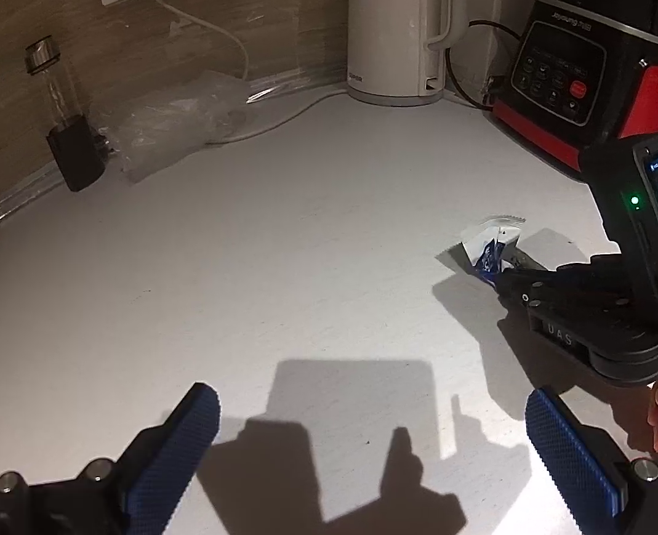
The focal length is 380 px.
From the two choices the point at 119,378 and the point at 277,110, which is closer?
the point at 119,378

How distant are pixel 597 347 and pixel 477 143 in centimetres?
34.0

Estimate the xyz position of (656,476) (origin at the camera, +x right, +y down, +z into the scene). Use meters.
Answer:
(0.071, 0.046, 0.050)

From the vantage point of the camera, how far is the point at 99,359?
0.25 metres

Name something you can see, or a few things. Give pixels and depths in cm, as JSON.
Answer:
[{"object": "kettle", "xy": [397, 17], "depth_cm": 40.1}]

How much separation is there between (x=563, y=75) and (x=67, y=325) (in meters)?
0.55

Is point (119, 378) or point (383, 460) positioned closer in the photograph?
point (383, 460)

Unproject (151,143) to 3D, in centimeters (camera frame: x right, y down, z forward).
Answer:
(-20.7, -14.3, 38.8)

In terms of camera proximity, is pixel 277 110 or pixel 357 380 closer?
pixel 357 380

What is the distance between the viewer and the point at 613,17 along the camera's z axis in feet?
0.80

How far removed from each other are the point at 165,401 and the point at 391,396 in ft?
0.49

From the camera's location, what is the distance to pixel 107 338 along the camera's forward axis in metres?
0.27

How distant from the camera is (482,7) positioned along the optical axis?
0.40m

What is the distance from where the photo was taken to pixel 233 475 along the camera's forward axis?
0.626ft

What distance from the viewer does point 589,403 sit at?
191 millimetres

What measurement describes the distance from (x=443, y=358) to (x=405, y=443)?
6.3cm

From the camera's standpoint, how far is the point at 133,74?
1.391ft

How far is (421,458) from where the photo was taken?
18.8 cm
